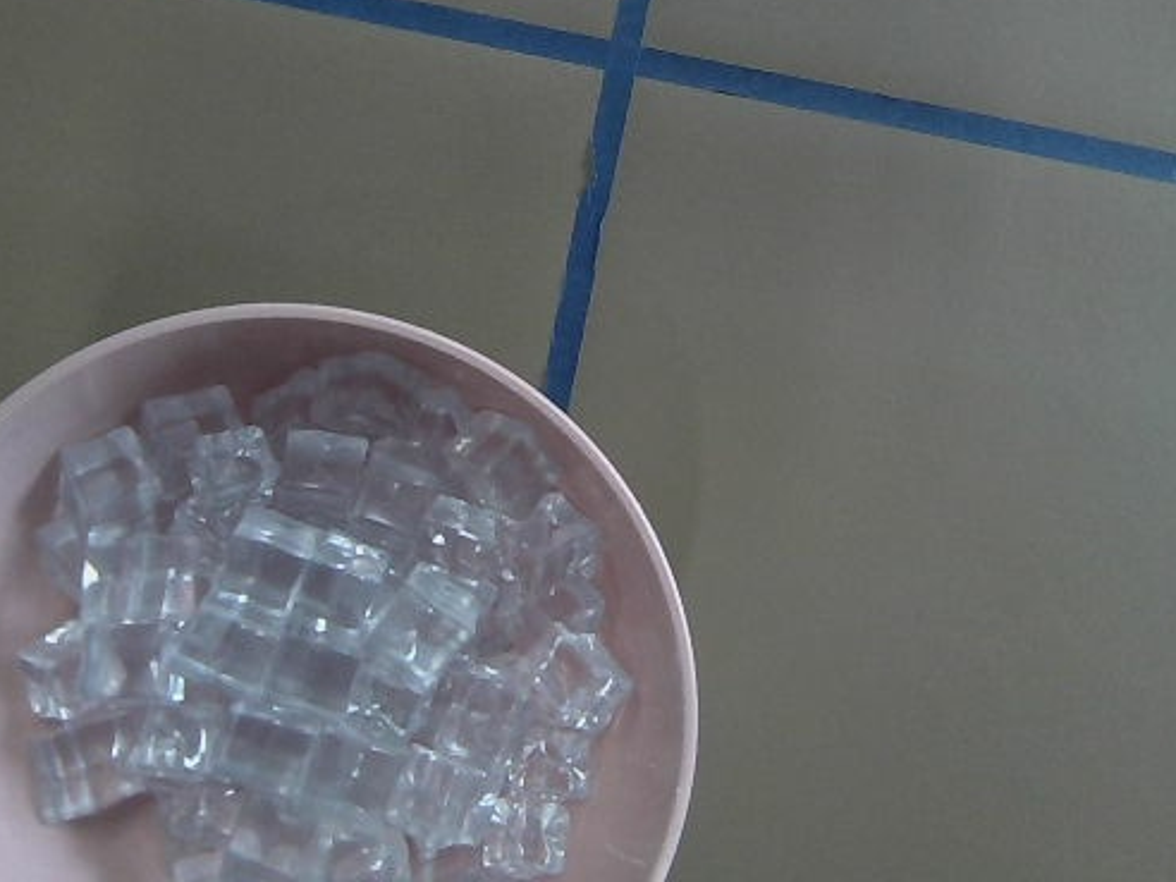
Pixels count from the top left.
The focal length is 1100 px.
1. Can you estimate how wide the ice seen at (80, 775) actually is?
2.5 centimetres
